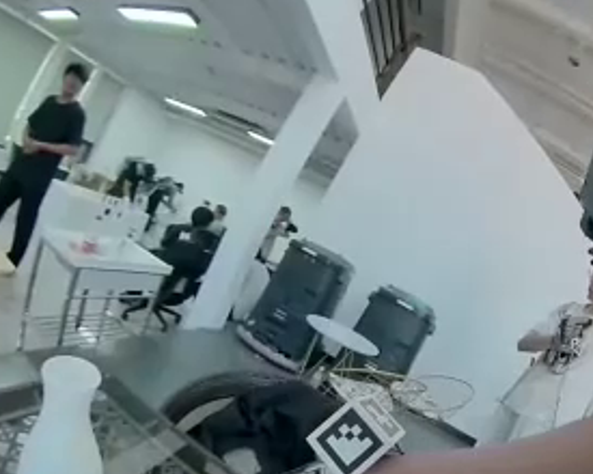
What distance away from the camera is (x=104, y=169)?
6.57 m

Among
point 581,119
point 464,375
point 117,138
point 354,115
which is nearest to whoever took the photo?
point 464,375

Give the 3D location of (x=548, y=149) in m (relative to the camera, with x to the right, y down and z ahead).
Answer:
(5.200, -2.230, 5.879)

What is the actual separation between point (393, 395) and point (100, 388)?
166.5cm

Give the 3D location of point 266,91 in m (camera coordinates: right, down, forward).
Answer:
(-0.458, -2.019, 4.679)

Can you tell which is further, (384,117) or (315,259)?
(384,117)

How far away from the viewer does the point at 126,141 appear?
21.815ft

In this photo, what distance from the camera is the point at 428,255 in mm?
2998

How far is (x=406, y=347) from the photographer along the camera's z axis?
234.1 cm

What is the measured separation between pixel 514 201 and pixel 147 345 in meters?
3.45

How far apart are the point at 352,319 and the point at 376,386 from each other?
4.230ft

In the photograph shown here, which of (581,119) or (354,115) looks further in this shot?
(581,119)

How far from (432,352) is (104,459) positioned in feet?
9.53

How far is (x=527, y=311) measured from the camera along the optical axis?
2.59m

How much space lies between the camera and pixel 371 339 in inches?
95.90

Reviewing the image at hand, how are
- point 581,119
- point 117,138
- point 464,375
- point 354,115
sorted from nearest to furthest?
point 464,375 < point 354,115 < point 581,119 < point 117,138

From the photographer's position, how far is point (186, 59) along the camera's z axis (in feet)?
15.62

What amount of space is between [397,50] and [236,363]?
12.338ft

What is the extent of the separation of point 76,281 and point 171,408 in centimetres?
121.6

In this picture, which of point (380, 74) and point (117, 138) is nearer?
point (380, 74)

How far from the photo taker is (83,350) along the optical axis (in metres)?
1.75

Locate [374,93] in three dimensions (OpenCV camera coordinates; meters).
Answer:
(0.741, -1.520, 3.379)

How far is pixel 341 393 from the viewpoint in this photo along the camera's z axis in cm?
150.8
